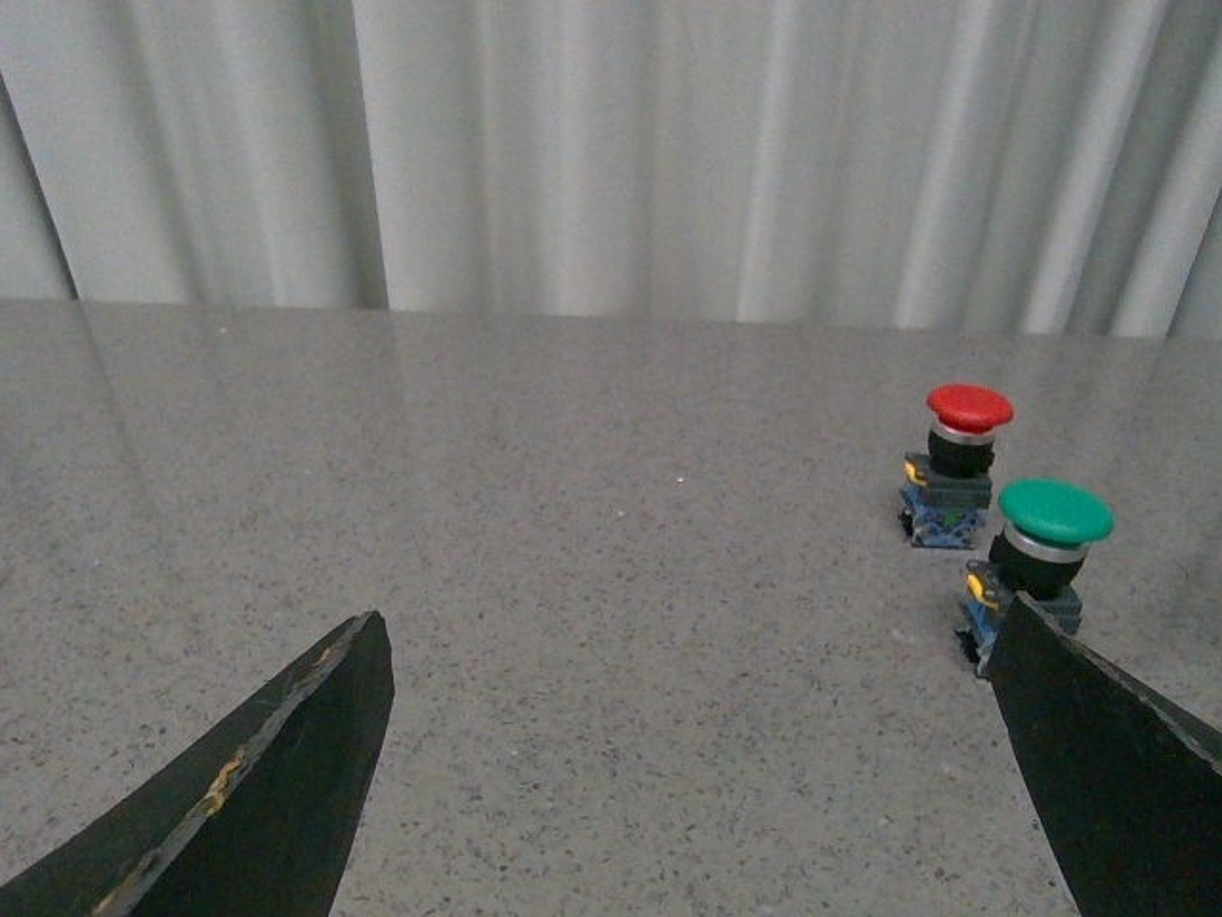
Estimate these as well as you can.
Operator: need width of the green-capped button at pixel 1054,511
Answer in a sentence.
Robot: The width of the green-capped button at pixel 1054,511 is 3.7 cm.
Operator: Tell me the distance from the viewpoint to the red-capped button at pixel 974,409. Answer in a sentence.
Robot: The red-capped button at pixel 974,409 appears at a camera distance of 34.7 cm.
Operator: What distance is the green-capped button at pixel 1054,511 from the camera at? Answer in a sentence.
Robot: Seen from the camera, the green-capped button at pixel 1054,511 lies at a depth of 27.5 cm.
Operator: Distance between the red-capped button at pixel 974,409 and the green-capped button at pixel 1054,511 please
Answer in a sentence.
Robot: Taking depth into account, the red-capped button at pixel 974,409 and the green-capped button at pixel 1054,511 are 8.4 cm apart.
